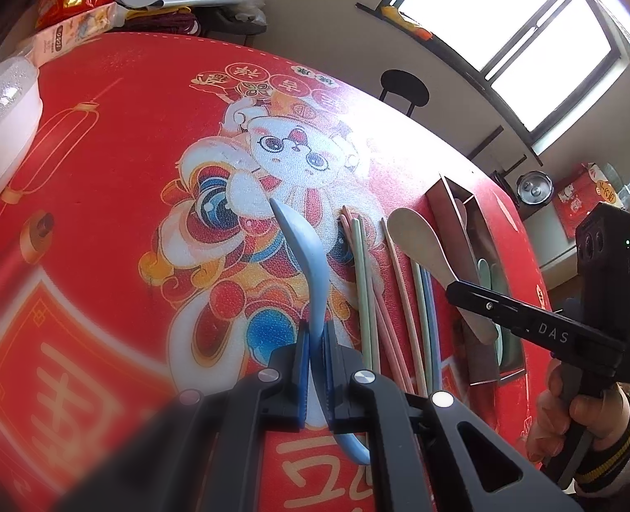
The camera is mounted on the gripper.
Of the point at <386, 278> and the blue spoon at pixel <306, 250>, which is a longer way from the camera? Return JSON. {"result": "point at <386, 278>"}
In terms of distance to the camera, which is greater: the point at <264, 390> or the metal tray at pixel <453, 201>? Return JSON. {"result": "metal tray at pixel <453, 201>"}
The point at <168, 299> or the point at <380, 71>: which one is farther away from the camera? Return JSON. {"result": "point at <380, 71>"}
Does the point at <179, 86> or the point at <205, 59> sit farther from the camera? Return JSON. {"result": "point at <205, 59>"}
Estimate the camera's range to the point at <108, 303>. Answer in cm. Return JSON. {"result_cm": 12.2}
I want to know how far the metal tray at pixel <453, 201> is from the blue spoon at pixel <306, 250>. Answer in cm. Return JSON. {"result_cm": 26.5}
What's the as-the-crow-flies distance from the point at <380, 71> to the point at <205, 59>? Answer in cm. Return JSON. {"result_cm": 98.7}
